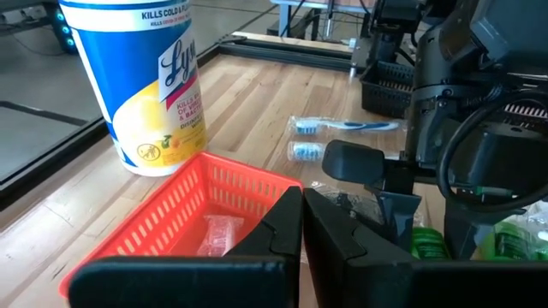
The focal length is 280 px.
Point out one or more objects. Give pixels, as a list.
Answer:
- clear-wrapped toothbrush [343,127]

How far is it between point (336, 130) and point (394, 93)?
0.104 metres

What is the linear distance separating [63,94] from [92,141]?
2.568 metres

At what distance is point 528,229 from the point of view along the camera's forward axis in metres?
0.265

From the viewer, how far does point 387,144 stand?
38.8 centimetres

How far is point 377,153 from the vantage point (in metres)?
0.212

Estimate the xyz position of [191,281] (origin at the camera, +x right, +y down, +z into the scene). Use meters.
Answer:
(-0.011, 0.016, 0.035)

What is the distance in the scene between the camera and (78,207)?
0.284 m

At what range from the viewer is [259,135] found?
0.395 m

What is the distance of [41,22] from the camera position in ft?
10.497

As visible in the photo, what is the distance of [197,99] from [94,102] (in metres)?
2.414

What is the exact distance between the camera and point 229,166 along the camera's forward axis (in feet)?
0.861

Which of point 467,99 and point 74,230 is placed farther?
point 74,230

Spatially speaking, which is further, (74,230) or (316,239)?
(74,230)

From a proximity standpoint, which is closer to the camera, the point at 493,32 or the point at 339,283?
the point at 339,283

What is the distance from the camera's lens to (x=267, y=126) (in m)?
0.415

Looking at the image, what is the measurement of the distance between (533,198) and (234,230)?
0.213 m

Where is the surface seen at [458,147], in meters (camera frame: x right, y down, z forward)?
(0.122, -0.006, 0.183)
